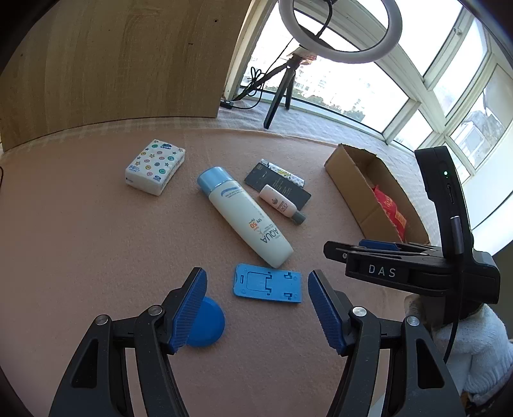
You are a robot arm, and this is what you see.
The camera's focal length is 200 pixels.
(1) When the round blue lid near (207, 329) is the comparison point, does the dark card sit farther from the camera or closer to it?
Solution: Farther
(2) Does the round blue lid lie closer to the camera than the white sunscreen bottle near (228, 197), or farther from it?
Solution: Closer
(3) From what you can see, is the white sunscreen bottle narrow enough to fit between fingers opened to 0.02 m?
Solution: No
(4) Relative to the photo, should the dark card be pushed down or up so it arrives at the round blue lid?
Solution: Down
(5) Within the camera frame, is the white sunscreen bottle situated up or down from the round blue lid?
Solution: Up
